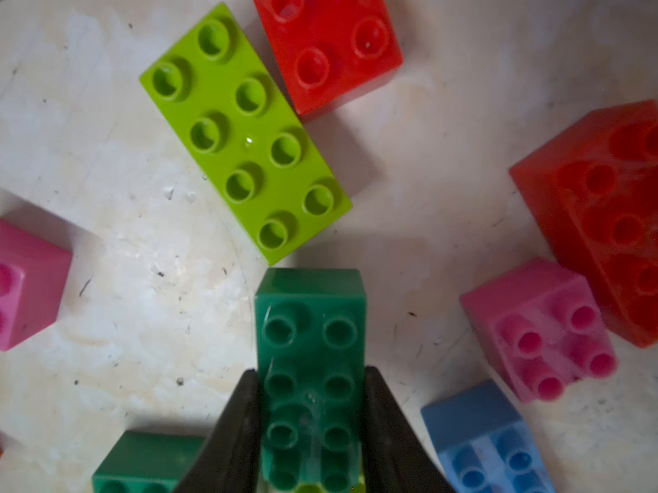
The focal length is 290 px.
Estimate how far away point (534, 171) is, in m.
0.091
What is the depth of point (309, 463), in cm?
8.3
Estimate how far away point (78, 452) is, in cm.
13.2
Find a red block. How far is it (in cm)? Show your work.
Pixel: (327, 40)
Edges: (274, 54), (387, 10)
Size in the image = sqrt((387 - 274)**2 + (54 - 10)**2) = 121 px
Physical size ~ 3.1 cm
Distance from the camera = focal length * physical size / size in the image = 290 * 3.1 / 121 = 7.4 cm
